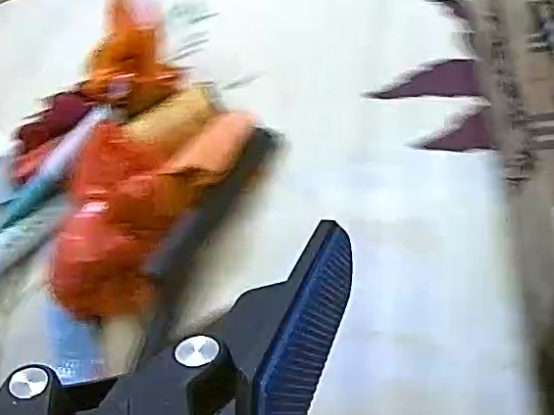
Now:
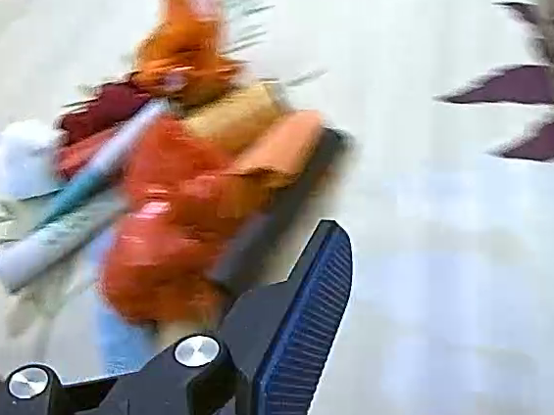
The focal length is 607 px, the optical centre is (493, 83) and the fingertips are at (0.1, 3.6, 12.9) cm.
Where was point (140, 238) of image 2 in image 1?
[80, 236]
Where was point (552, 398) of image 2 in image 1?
[458, 383]
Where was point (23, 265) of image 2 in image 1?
out of view
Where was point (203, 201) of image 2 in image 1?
[137, 200]
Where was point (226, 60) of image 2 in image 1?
[168, 67]
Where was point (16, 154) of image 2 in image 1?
out of view
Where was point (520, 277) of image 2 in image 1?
[432, 264]
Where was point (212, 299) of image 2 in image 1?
[149, 293]
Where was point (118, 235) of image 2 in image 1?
[62, 235]
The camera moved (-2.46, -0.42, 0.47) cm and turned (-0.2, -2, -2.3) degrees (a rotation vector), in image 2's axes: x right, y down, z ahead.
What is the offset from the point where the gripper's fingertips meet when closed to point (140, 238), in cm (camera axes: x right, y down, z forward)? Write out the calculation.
Match in image 1: (80, 236)
Lens distortion: too large to triangulate
Depth by eye ≈ 18.0 cm
Right of the camera ≈ -12.3 cm
Down from the camera ≈ 5.4 cm
From the fingertips = (right, down, depth) − fingertips = (-12.3, 5.4, 18.0) − (0.1, 3.6, 12.9) = (-12.4, 1.8, 5.1) cm
If I closed now, would that point be between the fingertips? no
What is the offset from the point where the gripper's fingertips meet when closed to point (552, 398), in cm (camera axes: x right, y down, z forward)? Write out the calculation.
Match in image 1: (458, 383)
Lens distortion: too large to triangulate
Depth by eye ≈ 15.8 cm
Right of the camera ≈ 1.7 cm
Down from the camera ≈ 9.1 cm
From the fingertips = (right, down, depth) − fingertips = (1.7, 9.1, 15.8) − (0.1, 3.6, 12.9) = (1.6, 5.5, 2.9) cm
If I closed now, would that point be between the fingertips? no
